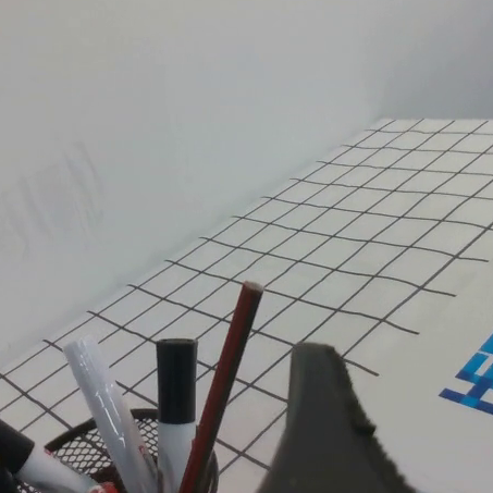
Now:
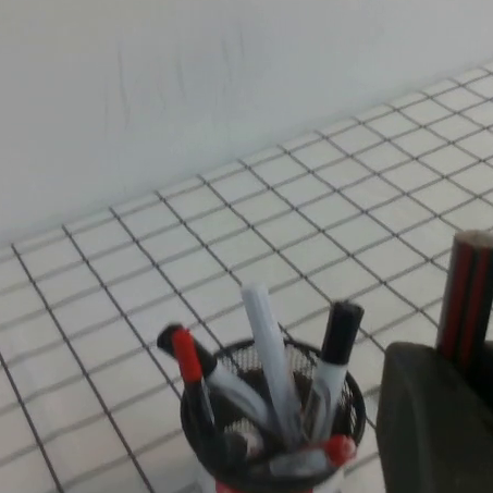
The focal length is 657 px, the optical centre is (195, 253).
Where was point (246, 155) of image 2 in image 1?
[135, 278]
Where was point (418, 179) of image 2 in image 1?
[308, 245]
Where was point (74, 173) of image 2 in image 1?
out of view
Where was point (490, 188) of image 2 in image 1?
[378, 231]
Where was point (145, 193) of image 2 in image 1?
[32, 344]
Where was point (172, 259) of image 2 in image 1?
[67, 397]
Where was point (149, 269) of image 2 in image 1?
[42, 415]
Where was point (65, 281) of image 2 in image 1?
out of view
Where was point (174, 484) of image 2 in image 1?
out of view
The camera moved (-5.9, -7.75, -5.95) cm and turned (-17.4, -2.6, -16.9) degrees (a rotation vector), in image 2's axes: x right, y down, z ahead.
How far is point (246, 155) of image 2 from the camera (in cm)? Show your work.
Same point in image 1: (135, 278)
Lens distortion: small
Without the rotation = (135, 278) rotated by (17.4, 2.6, 16.9) degrees = (188, 62)
Parallax in y = 62 - 155 = -93 px
Pixels from centre = 62 - 253 = -191 px
Depth = (focal length * move down - pixels from centre * move ahead) / parallax = (657 * (-7.75) - (-191) * (-5.95)) / (-93) = (-5091.75 - 1136.45) / (-93) = -6228.2 / (-93) = 67.0 cm
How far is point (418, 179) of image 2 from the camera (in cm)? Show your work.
Same point in image 1: (308, 245)
Lens distortion: small
Without the rotation = (308, 245) rotated by (17.4, 2.6, 16.9) degrees = (372, 81)
Parallax in y = 81 - 179 = -98 px
Pixels from centre = 81 - 253 = -172 px
Depth = (focal length * move down - pixels from centre * move ahead) / parallax = (657 * (-7.75) - (-172) * (-5.95)) / (-98) = (-5091.75 - 1023.4) / (-98) = -6115.15 / (-98) = 62.4 cm
